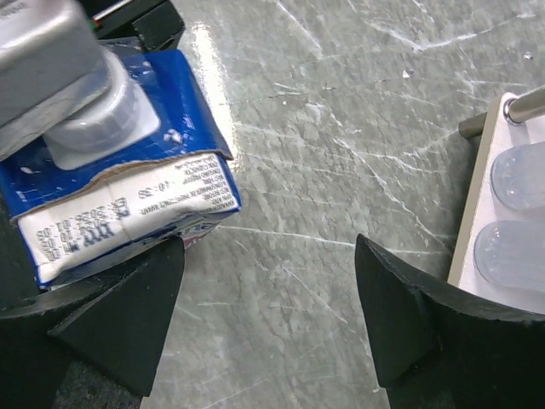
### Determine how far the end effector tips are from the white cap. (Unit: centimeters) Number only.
8.3

